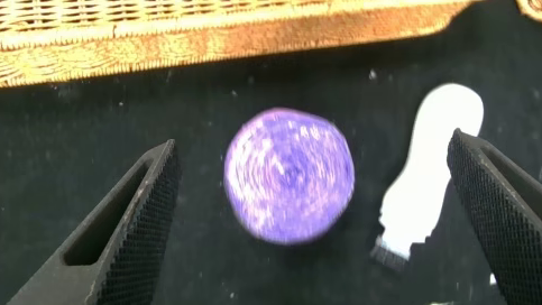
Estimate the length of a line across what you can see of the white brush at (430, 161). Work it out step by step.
True span ≈ 14.9 cm
Edge pixels: (387, 264), (463, 86)
Span in the image = √((463 - 387)² + (264 - 86)²) = 194 px
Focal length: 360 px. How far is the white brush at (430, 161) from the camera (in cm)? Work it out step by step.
Depth = focal length · true span / span in the image = 360 · 14.9 / 194 = 27.6 cm
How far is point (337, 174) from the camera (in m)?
0.174
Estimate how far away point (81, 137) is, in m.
0.261
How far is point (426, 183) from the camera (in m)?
0.271
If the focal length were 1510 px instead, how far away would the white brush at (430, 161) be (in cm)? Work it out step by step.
Depth = focal length · true span / span in the image = 1510 · 14.9 / 194 = 116.0 cm
